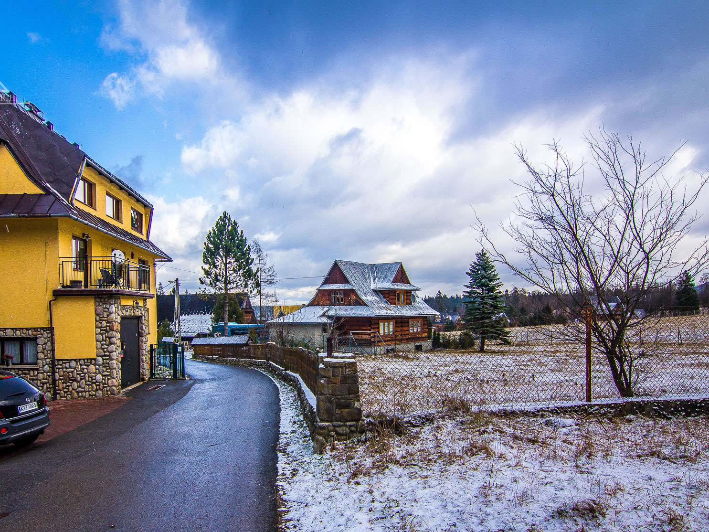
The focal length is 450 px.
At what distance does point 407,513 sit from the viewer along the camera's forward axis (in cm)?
480

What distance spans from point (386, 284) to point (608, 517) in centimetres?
4131

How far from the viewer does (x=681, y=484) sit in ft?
16.8

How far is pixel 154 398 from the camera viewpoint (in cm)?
1460

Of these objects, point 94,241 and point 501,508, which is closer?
point 501,508

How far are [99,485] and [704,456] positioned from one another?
806cm

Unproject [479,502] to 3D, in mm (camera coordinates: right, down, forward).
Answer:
(1282, 2478, 4864)

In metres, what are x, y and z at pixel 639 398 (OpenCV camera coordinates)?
(4.74, 2.23, 8.08)

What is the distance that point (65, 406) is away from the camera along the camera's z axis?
13157 mm

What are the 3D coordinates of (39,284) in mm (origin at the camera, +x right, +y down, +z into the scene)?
(-10522, 623, 14140)

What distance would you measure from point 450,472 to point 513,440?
1515 millimetres

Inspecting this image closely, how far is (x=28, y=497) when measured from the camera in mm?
5838

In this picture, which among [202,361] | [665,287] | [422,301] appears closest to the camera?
[665,287]

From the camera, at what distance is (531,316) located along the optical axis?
37444mm

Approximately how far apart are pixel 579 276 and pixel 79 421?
39.6 ft

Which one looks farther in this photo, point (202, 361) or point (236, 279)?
point (236, 279)

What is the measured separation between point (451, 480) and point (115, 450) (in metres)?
6.38

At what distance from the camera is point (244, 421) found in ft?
34.3

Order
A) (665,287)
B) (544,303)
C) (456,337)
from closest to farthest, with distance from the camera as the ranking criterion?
(665,287)
(544,303)
(456,337)

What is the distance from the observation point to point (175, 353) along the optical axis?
20480mm

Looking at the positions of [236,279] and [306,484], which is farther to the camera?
[236,279]

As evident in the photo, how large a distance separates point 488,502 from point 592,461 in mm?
1837

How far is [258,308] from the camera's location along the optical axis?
67.8 metres
